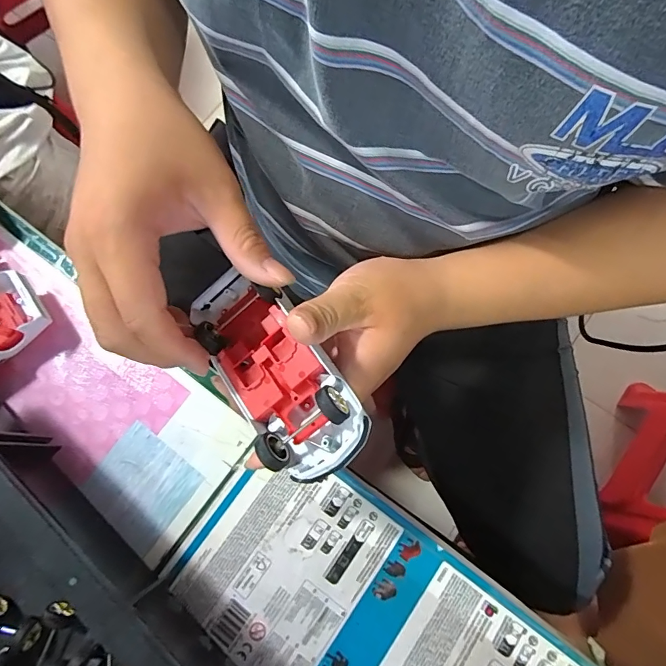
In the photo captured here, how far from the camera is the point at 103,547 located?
0.944 ft

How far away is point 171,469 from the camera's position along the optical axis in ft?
1.00

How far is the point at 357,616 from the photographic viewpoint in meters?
0.28

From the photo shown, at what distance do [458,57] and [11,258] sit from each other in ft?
1.22

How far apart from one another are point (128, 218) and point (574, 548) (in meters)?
0.47

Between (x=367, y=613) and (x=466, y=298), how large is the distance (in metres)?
0.22

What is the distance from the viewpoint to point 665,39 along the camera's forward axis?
0.15 metres

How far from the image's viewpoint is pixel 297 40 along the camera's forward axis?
212 mm

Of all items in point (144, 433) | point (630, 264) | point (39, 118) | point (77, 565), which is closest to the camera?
point (77, 565)

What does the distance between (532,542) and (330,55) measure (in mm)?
445

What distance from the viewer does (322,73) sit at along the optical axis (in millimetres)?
204

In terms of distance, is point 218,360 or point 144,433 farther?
point 144,433

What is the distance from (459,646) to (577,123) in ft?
1.03

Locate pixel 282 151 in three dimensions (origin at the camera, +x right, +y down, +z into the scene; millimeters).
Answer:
(-36, -128, 292)

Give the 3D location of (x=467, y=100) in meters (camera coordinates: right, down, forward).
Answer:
(0.065, -0.112, 0.199)

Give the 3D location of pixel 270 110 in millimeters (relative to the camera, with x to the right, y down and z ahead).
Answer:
(-41, -144, 269)

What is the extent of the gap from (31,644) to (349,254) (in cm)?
33.7

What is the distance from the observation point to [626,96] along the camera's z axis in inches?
6.66

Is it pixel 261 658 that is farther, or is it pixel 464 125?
pixel 261 658

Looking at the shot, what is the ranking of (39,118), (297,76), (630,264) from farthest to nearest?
(39,118) > (630,264) > (297,76)

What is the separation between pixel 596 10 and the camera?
0.15 metres

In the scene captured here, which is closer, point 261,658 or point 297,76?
point 297,76

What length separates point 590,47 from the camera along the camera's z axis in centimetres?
15.8
